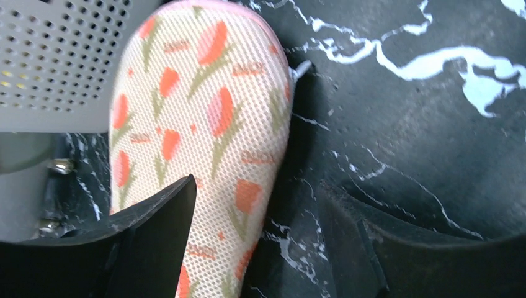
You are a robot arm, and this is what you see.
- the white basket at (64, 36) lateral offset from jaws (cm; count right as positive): -16.5
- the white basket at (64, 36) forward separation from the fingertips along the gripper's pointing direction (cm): 13.8
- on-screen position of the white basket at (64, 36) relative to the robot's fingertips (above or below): above
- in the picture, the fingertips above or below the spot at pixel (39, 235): above
